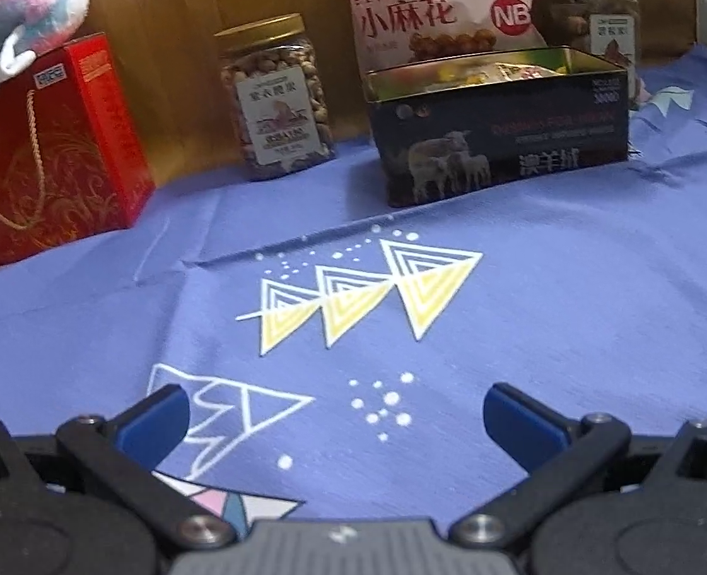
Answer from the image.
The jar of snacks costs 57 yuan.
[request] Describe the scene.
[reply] A gripper with dark jaws and blue pads is over a blue-purple cloth printed with white and yellow tree shapes. Toward the back are a red box or bag with a rope handle, a gold-lidded jar of nut-like snacks, and an open dark tin with sheep pictured on it. A snack bag and another container stand behind the tin.
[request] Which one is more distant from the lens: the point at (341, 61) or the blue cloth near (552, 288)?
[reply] It would be the point at (341, 61).
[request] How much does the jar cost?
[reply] 57 yuan
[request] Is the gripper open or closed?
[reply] Open
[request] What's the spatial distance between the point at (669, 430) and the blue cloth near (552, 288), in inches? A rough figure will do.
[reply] ~4 in
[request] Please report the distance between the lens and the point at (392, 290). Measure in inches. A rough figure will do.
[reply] Around 11 in.
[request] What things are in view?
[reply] Gripper, patterned cloth, red box or bag, snack jar, dark tin, snack bag, another container
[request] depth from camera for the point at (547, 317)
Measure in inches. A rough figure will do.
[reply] Looks like 9 in.
